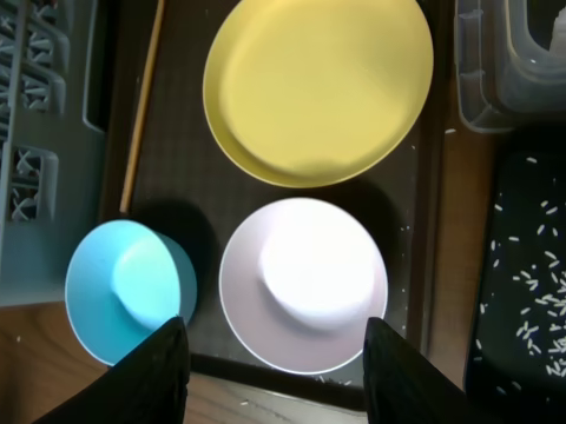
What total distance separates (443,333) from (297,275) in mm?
114

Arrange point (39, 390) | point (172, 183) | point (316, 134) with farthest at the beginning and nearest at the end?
point (39, 390)
point (172, 183)
point (316, 134)

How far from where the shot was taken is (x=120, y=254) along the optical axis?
1.165ft

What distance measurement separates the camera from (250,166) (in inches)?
12.53

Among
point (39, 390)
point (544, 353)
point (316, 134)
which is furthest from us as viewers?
point (39, 390)

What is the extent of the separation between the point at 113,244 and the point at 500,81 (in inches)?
13.26

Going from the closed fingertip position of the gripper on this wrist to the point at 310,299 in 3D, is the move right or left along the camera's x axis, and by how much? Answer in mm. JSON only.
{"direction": "right", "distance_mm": 25}

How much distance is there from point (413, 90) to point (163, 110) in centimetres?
22.7

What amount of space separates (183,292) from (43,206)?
0.481 feet

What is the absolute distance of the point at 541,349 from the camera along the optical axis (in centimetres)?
25.5

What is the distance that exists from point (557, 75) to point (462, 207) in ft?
0.34

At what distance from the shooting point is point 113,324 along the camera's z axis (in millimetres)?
347

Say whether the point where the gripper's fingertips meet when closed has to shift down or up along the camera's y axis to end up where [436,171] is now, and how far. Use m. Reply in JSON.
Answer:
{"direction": "up", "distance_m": 0.064}

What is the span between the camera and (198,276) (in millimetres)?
340

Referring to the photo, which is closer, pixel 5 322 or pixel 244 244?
pixel 244 244

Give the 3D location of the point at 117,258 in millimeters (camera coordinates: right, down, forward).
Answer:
(-157, 44, 356)

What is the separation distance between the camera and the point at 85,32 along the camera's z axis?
35.7cm

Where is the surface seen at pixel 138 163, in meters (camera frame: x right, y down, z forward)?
(-0.142, -0.048, 0.369)

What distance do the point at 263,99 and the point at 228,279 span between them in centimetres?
15.6

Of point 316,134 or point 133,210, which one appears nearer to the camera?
point 316,134

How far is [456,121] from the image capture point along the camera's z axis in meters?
0.28

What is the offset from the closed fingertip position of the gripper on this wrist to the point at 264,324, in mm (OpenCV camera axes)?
(-11, 53, 203)

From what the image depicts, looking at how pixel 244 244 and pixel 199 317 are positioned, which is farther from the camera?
pixel 199 317

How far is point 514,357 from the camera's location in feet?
0.85

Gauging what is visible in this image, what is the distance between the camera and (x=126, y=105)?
375mm

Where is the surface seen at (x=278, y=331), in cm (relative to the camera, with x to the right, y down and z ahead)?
(-0.4, 9.4, 30.0)

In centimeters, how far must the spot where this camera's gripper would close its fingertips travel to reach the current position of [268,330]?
20.9
